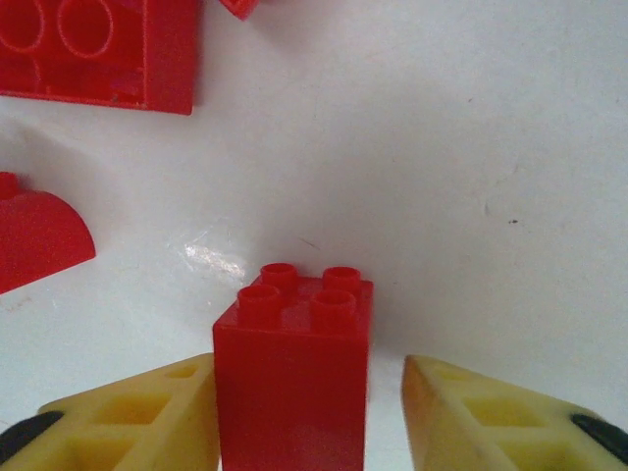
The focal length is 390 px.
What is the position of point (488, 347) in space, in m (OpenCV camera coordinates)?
(0.046, 0.029, 0.100)

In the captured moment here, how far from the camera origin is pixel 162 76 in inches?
3.19

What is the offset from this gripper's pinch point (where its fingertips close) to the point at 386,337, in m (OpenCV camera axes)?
(0.019, -0.006, 0.010)

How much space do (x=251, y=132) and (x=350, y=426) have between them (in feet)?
0.237

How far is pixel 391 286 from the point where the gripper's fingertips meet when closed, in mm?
29

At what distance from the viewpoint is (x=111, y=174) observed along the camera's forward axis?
108mm

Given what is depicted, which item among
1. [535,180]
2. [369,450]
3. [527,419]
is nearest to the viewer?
[527,419]

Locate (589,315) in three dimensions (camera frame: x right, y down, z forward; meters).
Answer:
(0.067, 0.019, 0.093)

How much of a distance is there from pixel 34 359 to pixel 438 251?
0.446 ft

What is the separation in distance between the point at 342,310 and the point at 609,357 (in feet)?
0.235

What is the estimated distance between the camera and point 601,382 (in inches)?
3.78

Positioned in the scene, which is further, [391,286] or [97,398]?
[391,286]

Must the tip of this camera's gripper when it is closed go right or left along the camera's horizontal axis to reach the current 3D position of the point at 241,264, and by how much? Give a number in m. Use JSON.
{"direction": "left", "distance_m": 0.021}

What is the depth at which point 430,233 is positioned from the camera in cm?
9.6

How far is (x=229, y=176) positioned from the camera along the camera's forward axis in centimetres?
10.2

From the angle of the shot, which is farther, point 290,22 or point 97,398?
point 290,22

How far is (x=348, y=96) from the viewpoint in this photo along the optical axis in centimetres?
9.2

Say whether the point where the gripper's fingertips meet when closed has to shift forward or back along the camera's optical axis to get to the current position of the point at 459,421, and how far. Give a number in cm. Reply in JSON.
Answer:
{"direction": "back", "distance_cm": 3.1}

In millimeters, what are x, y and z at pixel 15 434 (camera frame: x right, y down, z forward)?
(-45, 30, 58)

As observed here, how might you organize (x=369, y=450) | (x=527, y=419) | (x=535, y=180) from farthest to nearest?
(x=369, y=450)
(x=535, y=180)
(x=527, y=419)

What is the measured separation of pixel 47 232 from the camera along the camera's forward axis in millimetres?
102

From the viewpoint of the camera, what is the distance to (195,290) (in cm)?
11.2

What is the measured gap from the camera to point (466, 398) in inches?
2.76

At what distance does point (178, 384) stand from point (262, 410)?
0.062 ft

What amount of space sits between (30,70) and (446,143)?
95mm

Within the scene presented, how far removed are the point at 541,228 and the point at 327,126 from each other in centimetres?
5.7

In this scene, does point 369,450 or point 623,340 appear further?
point 369,450
